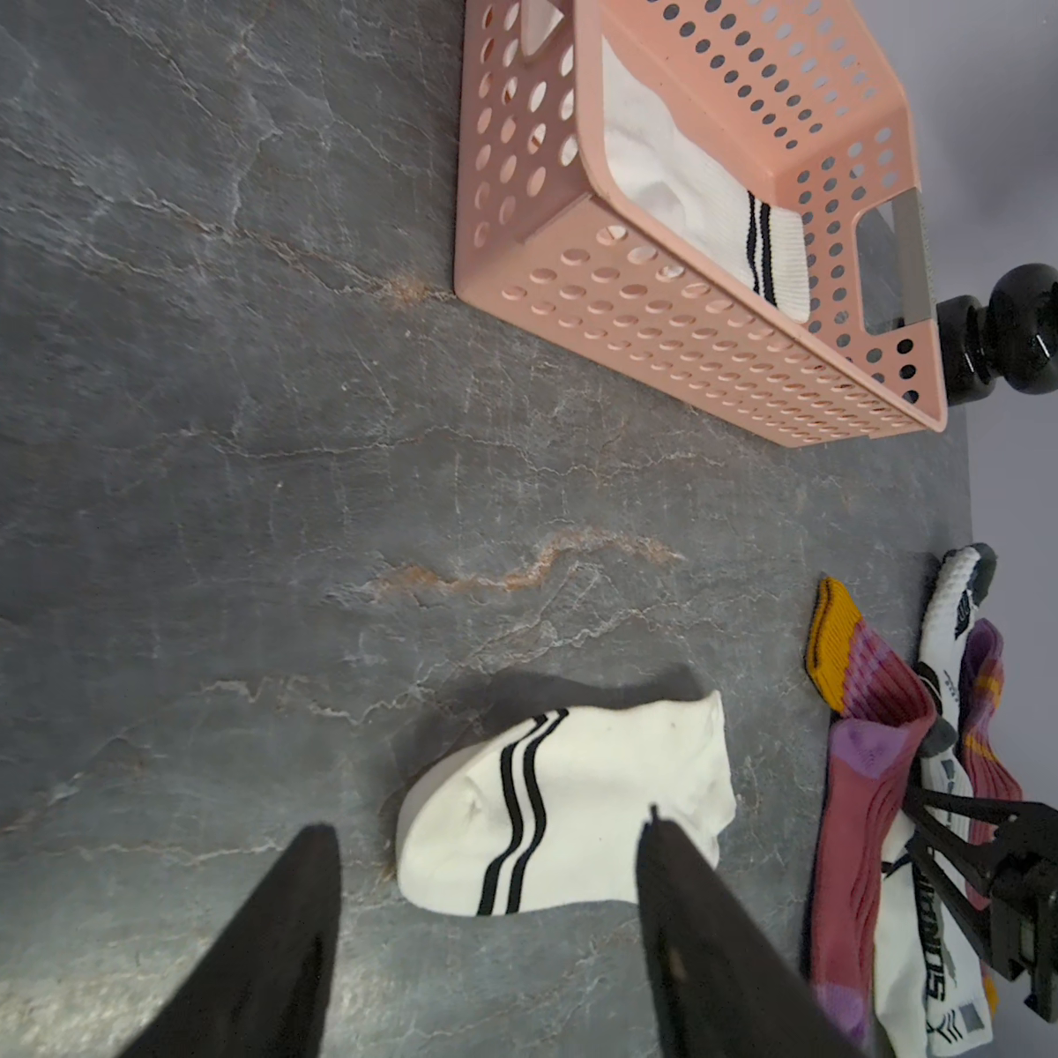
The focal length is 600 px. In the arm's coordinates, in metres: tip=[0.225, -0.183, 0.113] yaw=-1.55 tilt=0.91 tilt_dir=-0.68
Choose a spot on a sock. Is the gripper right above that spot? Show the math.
Sock: pixel (525, 817)
Spot straight below the gripper: (477, 858)
Offset right in the image: about 0.094 m
Offset up in the image: about -0.028 m, after correcting for the viewing angle (in raw pixels, the point is above the landing spot)
Image right, in the arm's axes = (cos(yaw), sin(yaw)) = (cos(-1.55), sin(-1.55)) = (0.021, -1.000)
Image up, in the arm's axes = (-sin(yaw), cos(yaw)) = (1.000, 0.021)
Move = offset right * image right + offset up * image up = 0.094 * (0.021, -1.000) + (-0.028) * (1.000, 0.021) = (-0.026, -0.095) m
Target = tip + move = (0.225, -0.183) + (-0.026, -0.095) = (0.199, -0.278) m
Length of the move = sqrt((-0.026)^2 + (-0.095)^2) = 0.098 m
Lined up (within 0.02 m)? 0.098 >= 0.02, so no
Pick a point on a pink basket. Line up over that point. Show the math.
Pink basket: pixel (572, 266)
Spot straight below the gripper: (477, 858)
Offset right in the image: about 0.077 m
Offset up in the image: about 0.148 m
Image right, in the arm's axes = (cos(yaw), sin(yaw)) = (cos(-1.55), sin(-1.55)) = (0.021, -1.000)
Image up, in the arm's axes = (-sin(yaw), cos(yaw)) = (1.000, 0.021)
Move = offset right * image right + offset up * image up = 0.077 * (0.021, -1.000) + 0.148 * (1.000, 0.021) = (0.150, -0.074) m
Target = tip + move = (0.225, -0.183) + (0.150, -0.074) = (0.375, -0.257) m
Length of the move = sqrt(0.150^2 + (-0.074)^2) = 0.167 m
Already lined up (within 0.02 m)? 0.167 >= 0.02, so no
